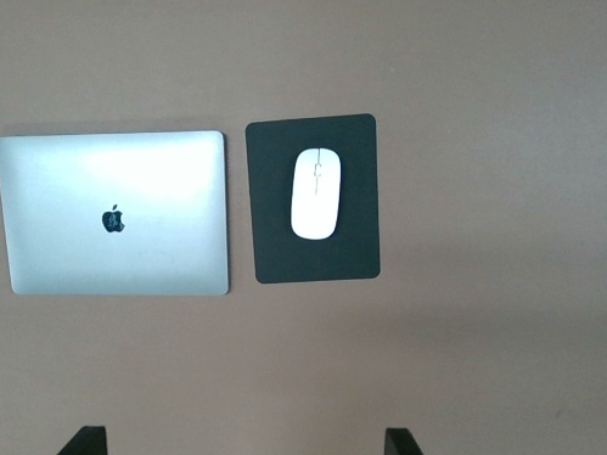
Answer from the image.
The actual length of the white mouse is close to 11.3 cm.
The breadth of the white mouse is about 5.8 cm.
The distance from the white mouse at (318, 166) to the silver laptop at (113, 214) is 27.4 cm.
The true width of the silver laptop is 21.0 cm.
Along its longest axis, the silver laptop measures 30.5 cm.
